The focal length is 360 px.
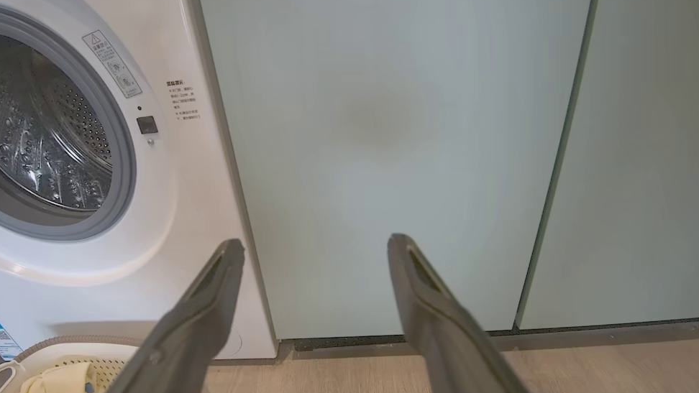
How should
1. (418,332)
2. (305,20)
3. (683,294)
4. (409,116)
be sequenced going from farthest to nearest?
(683,294)
(409,116)
(305,20)
(418,332)

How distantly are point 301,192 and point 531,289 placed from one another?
1.294 ft

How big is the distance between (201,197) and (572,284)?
1.890 ft

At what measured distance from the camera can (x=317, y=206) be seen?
18.87 inches

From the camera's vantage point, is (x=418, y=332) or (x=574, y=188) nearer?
(x=418, y=332)

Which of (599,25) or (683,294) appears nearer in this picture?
(599,25)

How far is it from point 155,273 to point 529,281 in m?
0.58

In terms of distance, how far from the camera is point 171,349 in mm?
65

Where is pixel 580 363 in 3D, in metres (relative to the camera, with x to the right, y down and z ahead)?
(0.413, 0.299, 0.651)

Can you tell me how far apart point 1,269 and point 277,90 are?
0.56m

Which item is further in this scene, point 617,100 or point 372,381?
point 372,381

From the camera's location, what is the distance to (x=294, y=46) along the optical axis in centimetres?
38.1

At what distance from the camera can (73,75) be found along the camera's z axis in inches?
15.34

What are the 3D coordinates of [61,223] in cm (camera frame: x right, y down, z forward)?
(-45.4, 4.2, 50.9)

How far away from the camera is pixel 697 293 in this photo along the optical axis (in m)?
0.60

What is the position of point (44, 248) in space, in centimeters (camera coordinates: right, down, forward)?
(-49.5, 8.4, 51.7)

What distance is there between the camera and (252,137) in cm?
42.7

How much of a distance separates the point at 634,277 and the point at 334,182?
499mm

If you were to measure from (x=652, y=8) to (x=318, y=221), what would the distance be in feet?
1.46

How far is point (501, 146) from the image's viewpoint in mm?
454

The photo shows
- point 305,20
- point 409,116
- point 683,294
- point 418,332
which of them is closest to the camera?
point 418,332

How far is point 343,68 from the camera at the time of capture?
0.40 metres

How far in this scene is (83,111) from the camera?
1.434 ft
